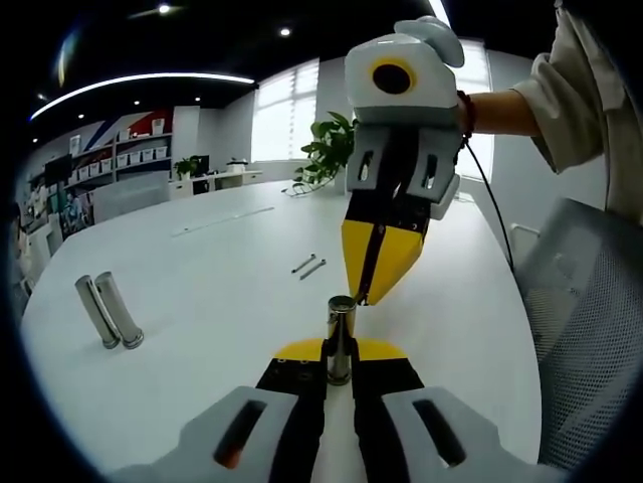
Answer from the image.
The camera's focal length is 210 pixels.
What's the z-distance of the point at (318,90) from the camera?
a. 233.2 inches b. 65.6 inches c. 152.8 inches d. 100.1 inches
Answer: d
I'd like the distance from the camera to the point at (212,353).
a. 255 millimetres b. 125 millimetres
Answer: b
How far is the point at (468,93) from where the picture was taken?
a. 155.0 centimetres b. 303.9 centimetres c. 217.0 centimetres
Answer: a
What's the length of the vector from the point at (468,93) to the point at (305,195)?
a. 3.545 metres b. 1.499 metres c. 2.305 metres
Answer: c
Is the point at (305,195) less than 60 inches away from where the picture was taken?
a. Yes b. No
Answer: a
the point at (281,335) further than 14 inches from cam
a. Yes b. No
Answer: b
